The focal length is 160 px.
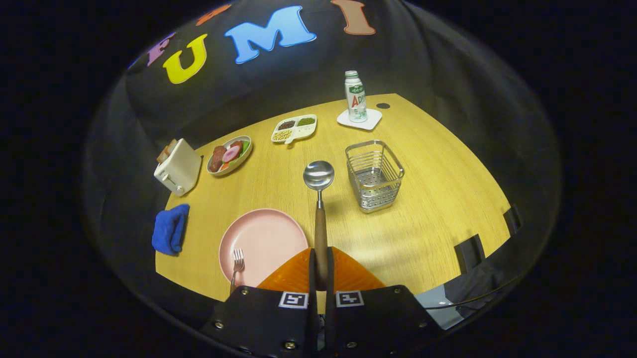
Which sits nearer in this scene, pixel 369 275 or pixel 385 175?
pixel 369 275

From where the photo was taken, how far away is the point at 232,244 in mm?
281

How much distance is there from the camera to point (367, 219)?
0.906ft

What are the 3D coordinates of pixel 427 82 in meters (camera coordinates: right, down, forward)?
(0.466, -0.523, 0.460)

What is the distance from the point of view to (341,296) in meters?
0.06

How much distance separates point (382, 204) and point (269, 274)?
9.62 inches

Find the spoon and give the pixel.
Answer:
(319, 199)

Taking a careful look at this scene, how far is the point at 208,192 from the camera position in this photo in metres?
0.43

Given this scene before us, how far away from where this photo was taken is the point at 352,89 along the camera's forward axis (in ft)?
1.30

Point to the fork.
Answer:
[237,266]

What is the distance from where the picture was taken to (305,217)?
0.31 metres

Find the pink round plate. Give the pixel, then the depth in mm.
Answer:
(264,238), 285 mm

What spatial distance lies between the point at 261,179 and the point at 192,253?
1.063 feet

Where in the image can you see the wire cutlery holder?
(374,175)

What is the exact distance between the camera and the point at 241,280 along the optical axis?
0.23 metres

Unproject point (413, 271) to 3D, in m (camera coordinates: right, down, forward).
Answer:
(0.145, 0.157, 0.196)

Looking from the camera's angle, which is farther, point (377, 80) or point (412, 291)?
point (377, 80)

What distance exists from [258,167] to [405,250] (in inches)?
16.99

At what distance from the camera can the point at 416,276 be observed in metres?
0.19

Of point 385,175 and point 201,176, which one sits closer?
point 385,175

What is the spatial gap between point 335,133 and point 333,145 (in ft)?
0.22
